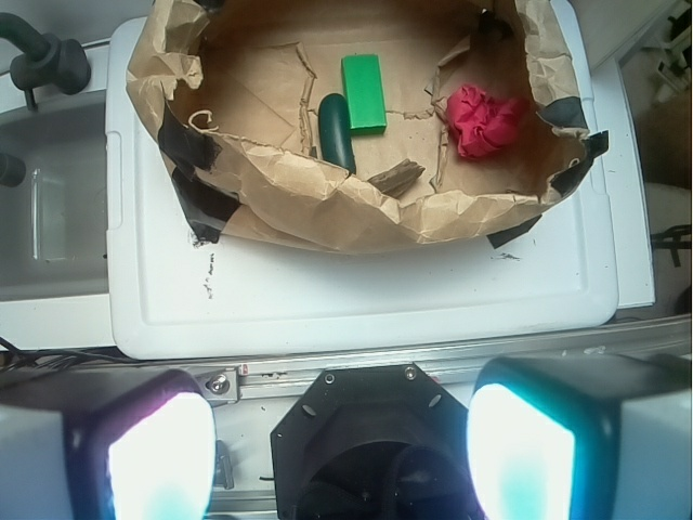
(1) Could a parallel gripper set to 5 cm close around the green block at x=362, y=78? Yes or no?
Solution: yes
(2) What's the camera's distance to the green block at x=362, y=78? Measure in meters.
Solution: 0.277 m
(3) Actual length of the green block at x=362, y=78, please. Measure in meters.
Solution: 0.063 m
